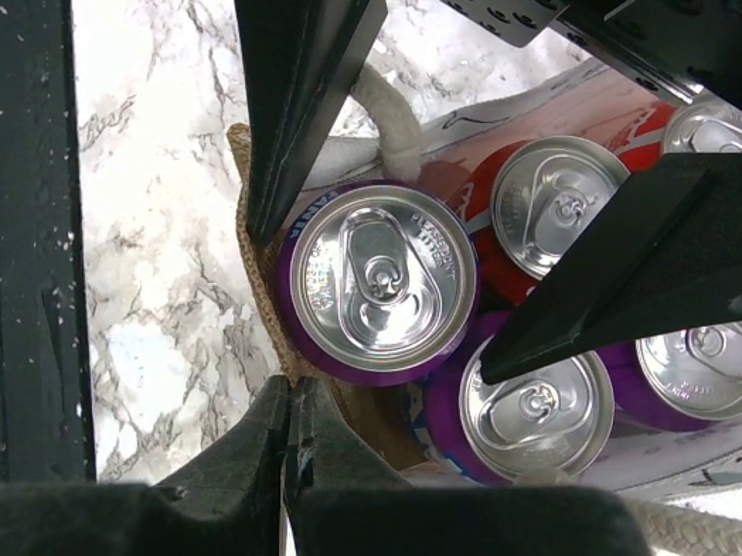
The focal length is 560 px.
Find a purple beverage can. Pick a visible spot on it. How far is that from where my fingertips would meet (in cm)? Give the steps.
Where the fingertips would meet: at (295, 386), depth ~ 14.9 cm
Purple beverage can: at (377, 259), depth ~ 15.3 cm
Forward = object depth - fingertip depth = 15.3 - 14.9 = 0.4 cm
Right of the fingertips ~ 2.2 cm
Down from the fingertips ~ -3.4 cm
Straight-line distance = sqrt(forward**2 + right**2 + down**2) = sqrt(0.4**2 + 2.2**2 + (-3.4)**2) = 4.1 cm
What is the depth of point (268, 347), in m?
0.297
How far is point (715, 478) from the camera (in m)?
0.169
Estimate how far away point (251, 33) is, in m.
0.104
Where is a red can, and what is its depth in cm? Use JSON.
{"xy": [635, 145], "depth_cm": 20.5}
